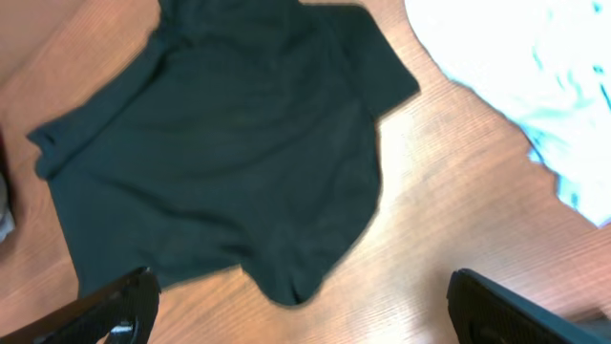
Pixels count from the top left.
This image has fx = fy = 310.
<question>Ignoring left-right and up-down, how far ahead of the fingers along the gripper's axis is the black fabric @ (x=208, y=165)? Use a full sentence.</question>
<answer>Along the gripper's pointing direction, the black fabric @ (x=208, y=165) lies ahead of the fingertips by 0.346 m.</answer>
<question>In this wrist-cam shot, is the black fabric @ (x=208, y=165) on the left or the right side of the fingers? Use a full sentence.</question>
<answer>For alignment with the black fabric @ (x=208, y=165), the direction of travel is left.</answer>
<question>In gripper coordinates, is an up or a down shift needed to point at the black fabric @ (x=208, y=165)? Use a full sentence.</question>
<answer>For pointing at the black fabric @ (x=208, y=165), the required vertical shift in the gripper's own frame is down.</answer>
